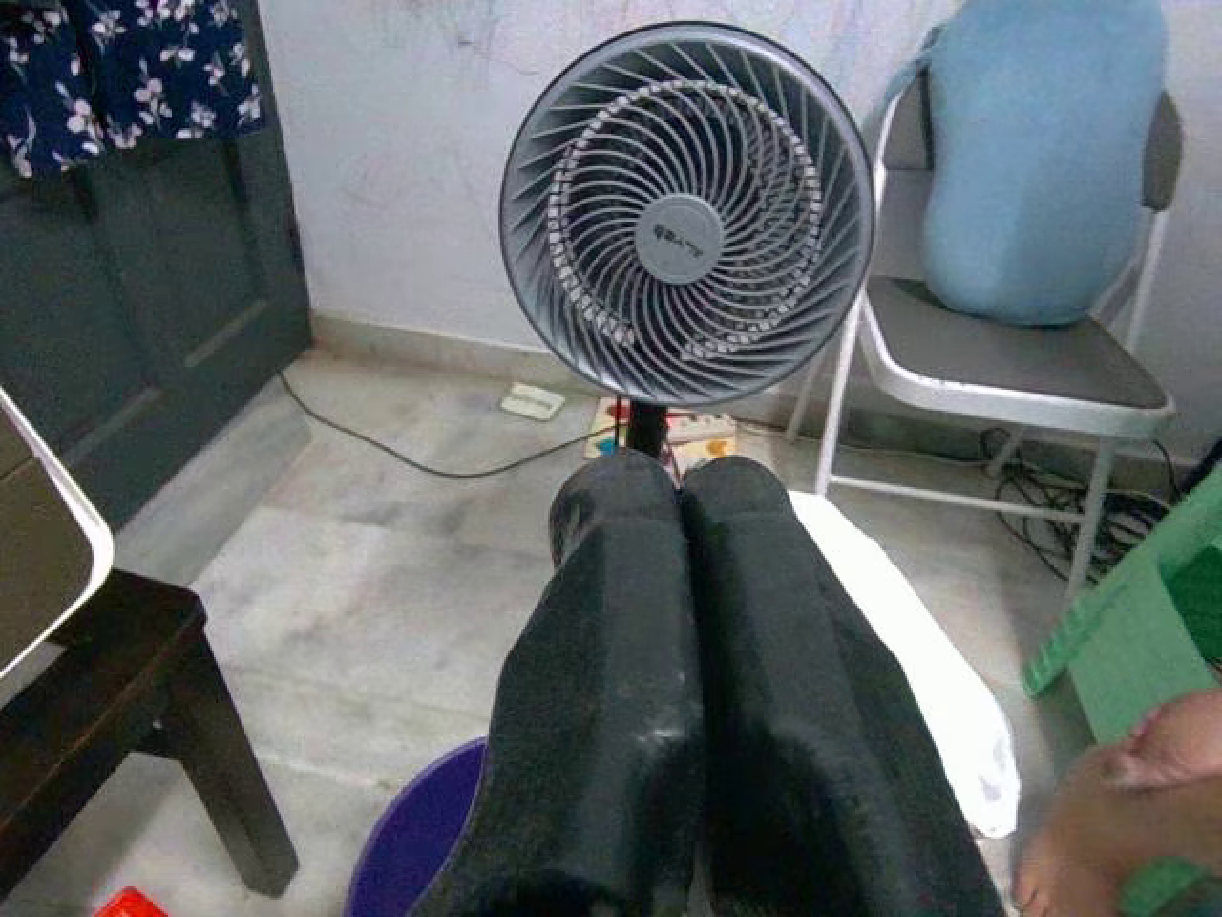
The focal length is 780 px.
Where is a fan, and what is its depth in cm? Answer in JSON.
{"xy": [688, 218], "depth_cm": 52.2}
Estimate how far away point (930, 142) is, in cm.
105.4
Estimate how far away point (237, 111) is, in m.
1.058
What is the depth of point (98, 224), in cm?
101.6
